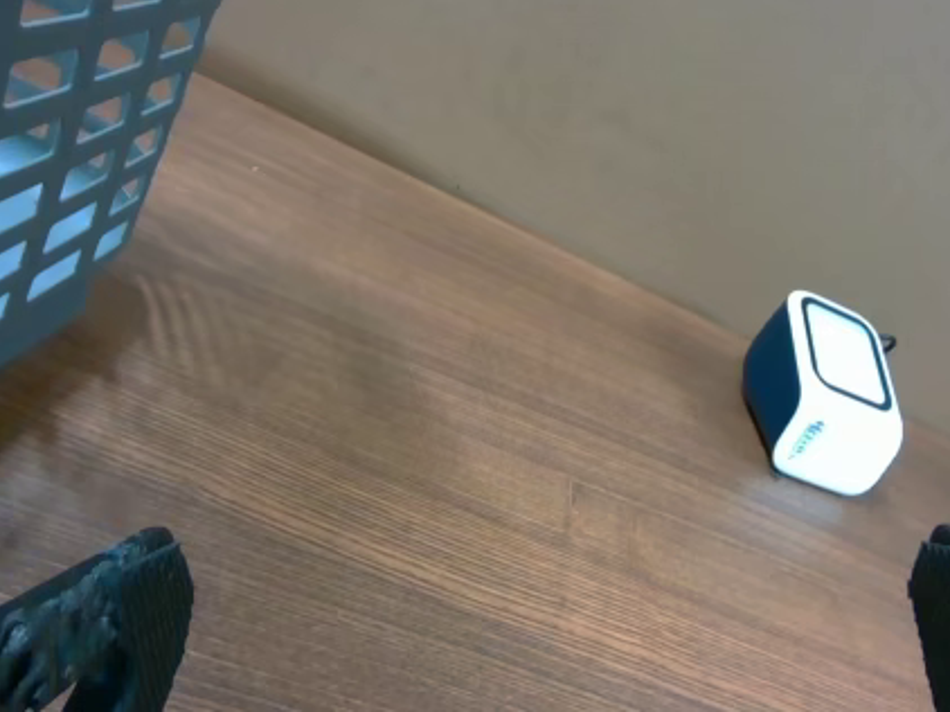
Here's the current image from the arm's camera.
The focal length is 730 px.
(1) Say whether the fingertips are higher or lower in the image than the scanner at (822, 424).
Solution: lower
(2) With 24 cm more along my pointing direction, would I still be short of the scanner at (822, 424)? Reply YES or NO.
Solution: YES
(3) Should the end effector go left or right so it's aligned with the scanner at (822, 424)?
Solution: right
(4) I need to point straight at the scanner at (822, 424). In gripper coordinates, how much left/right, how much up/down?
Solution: right by 17.7 cm, down by 21.0 cm
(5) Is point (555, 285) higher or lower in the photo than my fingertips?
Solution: higher
